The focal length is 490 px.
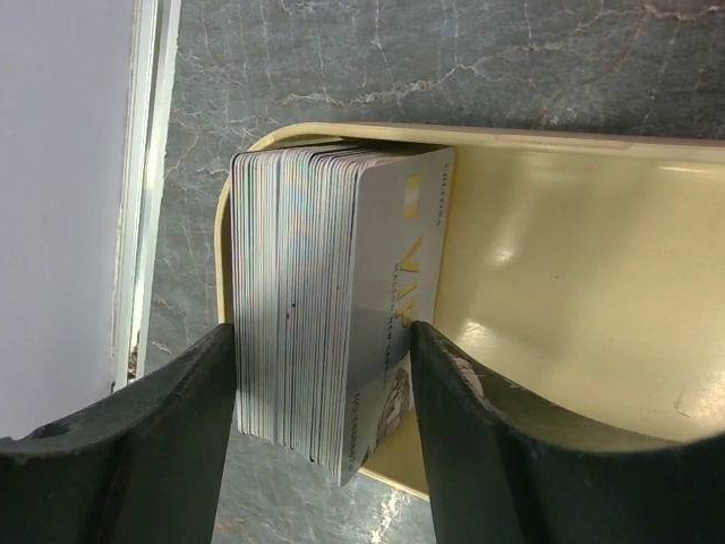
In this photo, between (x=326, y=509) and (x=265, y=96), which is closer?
(x=265, y=96)

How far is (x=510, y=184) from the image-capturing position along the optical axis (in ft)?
0.477

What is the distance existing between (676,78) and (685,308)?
5.9cm

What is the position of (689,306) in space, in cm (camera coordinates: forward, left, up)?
(13.4, -8.6, -0.9)

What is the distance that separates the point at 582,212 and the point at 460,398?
7.4 centimetres

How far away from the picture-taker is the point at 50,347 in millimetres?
306

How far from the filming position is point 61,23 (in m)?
0.227

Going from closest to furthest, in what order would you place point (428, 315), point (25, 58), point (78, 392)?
point (428, 315)
point (25, 58)
point (78, 392)

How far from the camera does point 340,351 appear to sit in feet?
0.385

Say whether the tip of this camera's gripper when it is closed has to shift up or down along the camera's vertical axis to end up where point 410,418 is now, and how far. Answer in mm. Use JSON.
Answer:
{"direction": "down", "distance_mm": 29}

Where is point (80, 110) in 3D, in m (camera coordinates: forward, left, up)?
(0.255, 0.153, 0.088)

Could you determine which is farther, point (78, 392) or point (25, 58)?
point (78, 392)

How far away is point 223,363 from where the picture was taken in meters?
0.122

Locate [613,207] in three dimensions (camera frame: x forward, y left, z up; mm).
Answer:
(136, -67, 17)

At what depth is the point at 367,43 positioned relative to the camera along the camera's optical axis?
15.7 cm

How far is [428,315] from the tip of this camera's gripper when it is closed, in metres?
0.035

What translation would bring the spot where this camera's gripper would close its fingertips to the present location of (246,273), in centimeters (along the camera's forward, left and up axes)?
(-2.6, 1.7, 1.9)

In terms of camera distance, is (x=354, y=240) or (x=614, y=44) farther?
(x=614, y=44)

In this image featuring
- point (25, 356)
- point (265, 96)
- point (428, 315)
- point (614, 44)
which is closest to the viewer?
point (614, 44)

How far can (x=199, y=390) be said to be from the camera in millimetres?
102

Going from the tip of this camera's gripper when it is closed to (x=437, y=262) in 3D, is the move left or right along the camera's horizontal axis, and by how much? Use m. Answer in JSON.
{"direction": "right", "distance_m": 0.035}

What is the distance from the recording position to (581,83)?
0.134 meters

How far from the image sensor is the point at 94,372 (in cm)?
35.2

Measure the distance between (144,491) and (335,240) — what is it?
0.062 m

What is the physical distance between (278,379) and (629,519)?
0.093 meters

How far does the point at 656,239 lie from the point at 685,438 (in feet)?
0.189

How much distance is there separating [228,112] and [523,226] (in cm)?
12.0
